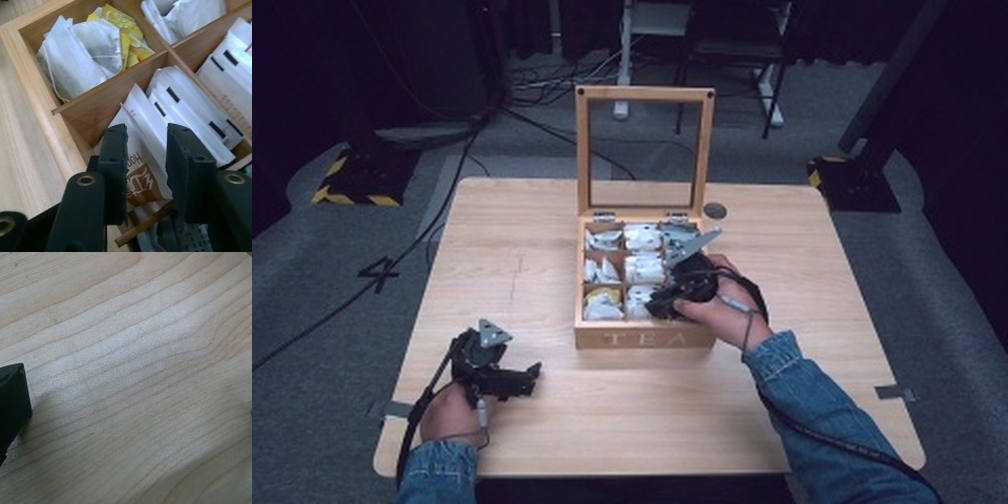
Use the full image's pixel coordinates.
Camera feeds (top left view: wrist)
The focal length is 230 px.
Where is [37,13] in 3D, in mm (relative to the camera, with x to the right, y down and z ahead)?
(-57, -73, 147)

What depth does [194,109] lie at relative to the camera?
113 mm

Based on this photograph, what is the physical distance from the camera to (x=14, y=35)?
0.468 ft

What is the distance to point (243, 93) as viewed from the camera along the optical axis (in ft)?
0.354

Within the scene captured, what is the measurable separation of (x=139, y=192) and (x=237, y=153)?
2.12 inches

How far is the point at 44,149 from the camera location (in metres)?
0.192

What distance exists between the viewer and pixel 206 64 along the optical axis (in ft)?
0.394

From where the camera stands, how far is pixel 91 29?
0.144 metres

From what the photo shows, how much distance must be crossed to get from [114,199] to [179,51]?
91mm

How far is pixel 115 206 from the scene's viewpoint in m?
0.074

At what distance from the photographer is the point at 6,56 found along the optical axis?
237 millimetres

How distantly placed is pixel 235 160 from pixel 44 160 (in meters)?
0.145

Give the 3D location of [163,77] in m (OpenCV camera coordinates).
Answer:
(0.020, -0.026, 0.122)

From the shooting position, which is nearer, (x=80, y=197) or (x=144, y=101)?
(x=80, y=197)

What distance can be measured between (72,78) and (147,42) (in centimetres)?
5.0

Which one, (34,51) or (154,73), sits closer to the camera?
(154,73)

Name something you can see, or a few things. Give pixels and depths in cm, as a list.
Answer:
- white tea bag sachet (143, 158): 12.7 cm
